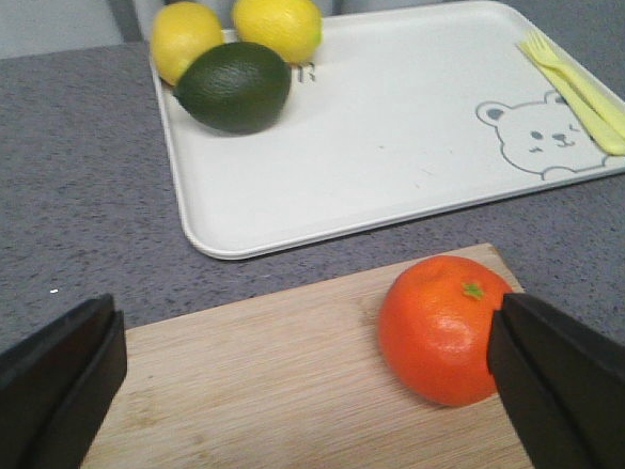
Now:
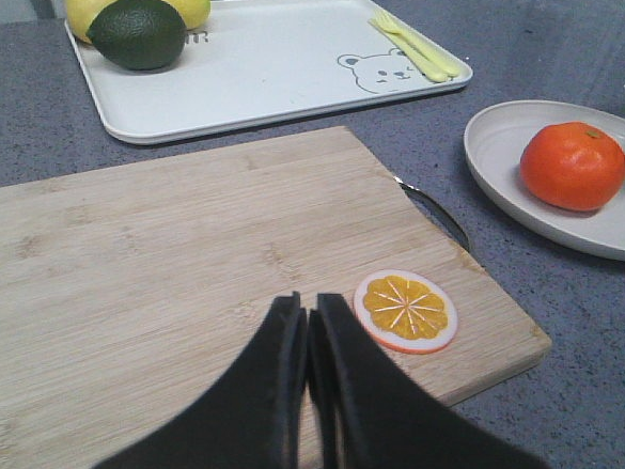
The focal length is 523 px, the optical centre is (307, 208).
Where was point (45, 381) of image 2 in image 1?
out of view
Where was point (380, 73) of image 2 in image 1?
[534, 135]
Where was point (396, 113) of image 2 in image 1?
[558, 211]
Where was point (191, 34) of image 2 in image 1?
[295, 69]
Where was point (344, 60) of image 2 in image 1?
[485, 112]
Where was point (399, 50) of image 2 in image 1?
[557, 95]
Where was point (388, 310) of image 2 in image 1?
out of view
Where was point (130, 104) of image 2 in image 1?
[218, 185]
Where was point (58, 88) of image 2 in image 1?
[136, 155]
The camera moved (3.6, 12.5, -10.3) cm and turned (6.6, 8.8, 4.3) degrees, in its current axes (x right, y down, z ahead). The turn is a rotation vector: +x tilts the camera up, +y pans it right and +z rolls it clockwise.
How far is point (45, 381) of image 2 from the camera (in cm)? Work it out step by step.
Match in image 1: out of view, so can't triangulate
Depth ≈ 25.0 cm
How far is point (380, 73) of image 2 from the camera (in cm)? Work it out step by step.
Match in image 1: (534, 135)
Lens distortion: small
Without the rotation = (534, 135) rotated by (-6.6, -8.8, -4.3) degrees = (439, 185)
Parallax in y = 185 - 73 = 112 px
Pixels from centre = 185 - 208 = -23 px
Depth = (focal length × move down - pixels from centre × move ahead) / parallax = (523 × 12.5 - (-23) × (-10.3)) / 112 = (6537.5 - 236.9) / 112 = 6300.6 / 112 = 56.3 cm
